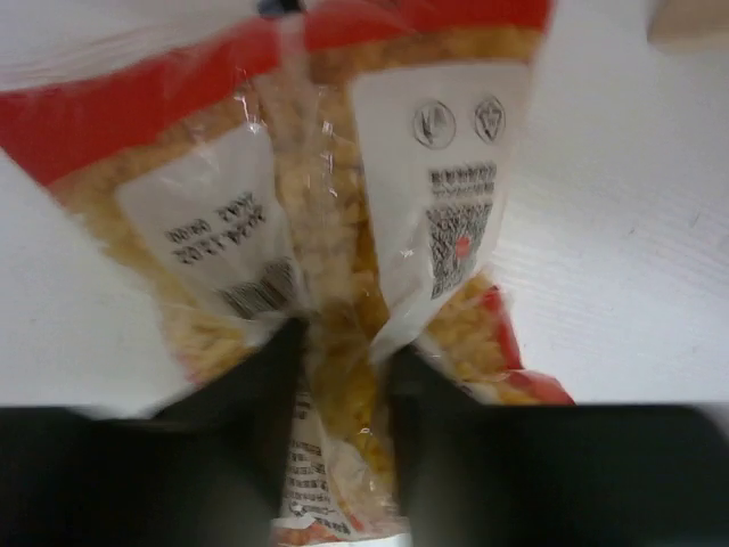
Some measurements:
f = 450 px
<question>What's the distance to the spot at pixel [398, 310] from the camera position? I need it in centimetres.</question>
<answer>In camera coordinates, the spot at pixel [398, 310] has a depth of 12.2 cm.</answer>
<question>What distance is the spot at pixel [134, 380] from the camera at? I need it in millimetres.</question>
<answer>The spot at pixel [134, 380] is at a depth of 204 mm.</answer>
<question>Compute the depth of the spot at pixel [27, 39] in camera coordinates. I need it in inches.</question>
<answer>The camera sees the spot at pixel [27, 39] at a depth of 5.9 in.</answer>
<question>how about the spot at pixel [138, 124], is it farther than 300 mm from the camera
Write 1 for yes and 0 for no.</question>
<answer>0</answer>
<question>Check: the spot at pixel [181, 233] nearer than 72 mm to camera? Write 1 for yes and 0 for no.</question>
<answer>0</answer>
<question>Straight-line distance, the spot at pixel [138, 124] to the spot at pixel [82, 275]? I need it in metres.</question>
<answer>Going straight from the spot at pixel [138, 124] to the spot at pixel [82, 275] covers 0.088 m.</answer>
